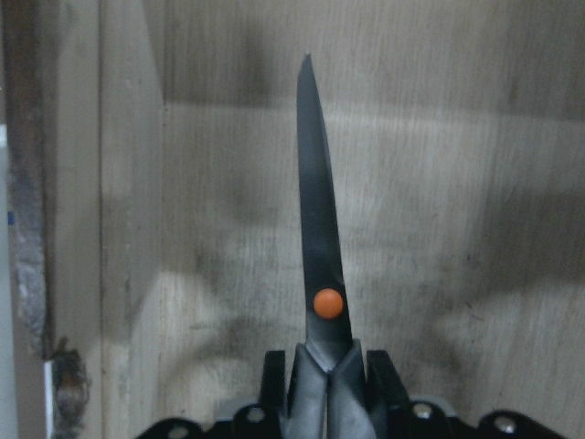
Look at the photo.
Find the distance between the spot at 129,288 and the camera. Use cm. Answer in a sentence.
Looking through the camera, the spot at 129,288 is about 14.7 centimetres away.
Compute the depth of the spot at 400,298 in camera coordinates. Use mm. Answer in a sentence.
From where the picture was taken, the spot at 400,298 is about 185 millimetres away.
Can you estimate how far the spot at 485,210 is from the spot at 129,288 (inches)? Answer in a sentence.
The distance separating the spot at 129,288 and the spot at 485,210 is roughly 5.7 inches.
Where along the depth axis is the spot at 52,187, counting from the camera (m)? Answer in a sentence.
From the viewpoint of this photo, the spot at 52,187 is 0.113 metres away.
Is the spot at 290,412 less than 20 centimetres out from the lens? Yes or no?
yes
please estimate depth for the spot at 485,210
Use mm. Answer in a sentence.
From where the picture was taken, the spot at 485,210 is about 179 millimetres away.
